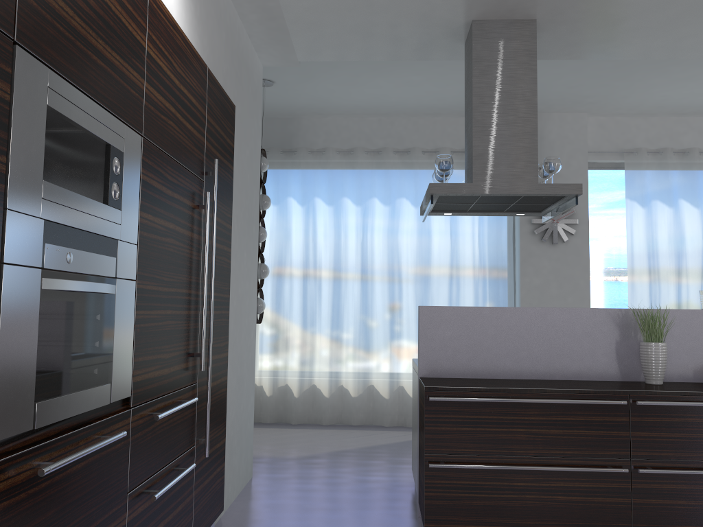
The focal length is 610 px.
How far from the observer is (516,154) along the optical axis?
13.0ft

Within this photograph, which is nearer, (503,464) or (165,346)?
(165,346)

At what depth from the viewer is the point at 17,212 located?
151 cm

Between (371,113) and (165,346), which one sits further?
(371,113)

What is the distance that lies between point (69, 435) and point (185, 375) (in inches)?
40.9

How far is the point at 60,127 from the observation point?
1995 mm

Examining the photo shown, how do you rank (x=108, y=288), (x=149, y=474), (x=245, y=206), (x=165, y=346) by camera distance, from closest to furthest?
(x=108, y=288), (x=149, y=474), (x=165, y=346), (x=245, y=206)

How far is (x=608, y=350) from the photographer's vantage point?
3.77m

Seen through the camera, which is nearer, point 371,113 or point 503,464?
point 503,464

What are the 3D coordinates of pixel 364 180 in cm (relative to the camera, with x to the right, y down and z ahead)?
(14, -94, 690)

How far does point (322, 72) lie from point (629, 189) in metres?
3.67

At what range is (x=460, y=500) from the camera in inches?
129

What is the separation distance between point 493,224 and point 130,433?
5306 mm

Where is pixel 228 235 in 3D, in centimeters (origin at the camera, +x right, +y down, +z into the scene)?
(-72, -17, 358)

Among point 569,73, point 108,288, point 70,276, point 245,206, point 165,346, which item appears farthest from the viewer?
point 569,73

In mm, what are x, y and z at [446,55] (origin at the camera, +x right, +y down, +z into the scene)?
(719, -1575, 4603)

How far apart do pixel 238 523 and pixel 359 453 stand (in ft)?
6.43

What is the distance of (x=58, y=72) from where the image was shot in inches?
66.1

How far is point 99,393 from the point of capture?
6.37 feet

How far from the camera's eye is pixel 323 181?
6926 mm

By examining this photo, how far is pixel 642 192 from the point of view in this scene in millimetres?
6717

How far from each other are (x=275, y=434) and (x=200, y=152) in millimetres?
3952

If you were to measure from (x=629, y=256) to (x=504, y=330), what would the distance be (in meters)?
3.65
